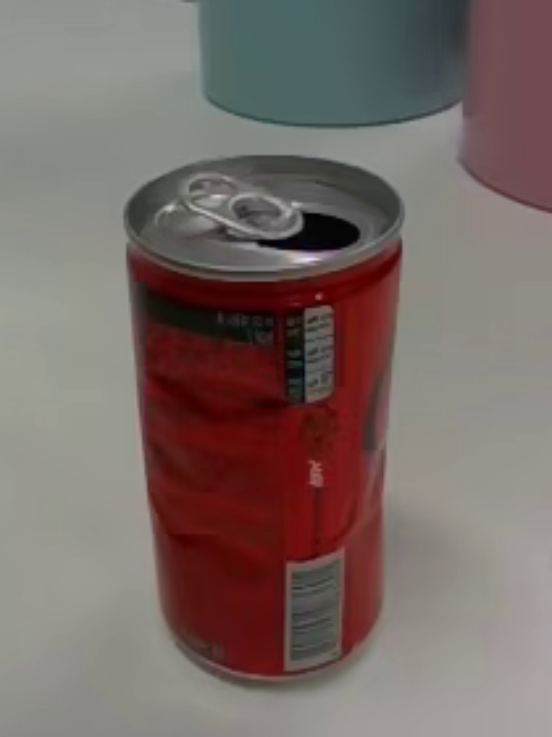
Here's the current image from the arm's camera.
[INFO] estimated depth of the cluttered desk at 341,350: not in view
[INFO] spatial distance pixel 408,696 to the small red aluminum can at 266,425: 78 mm
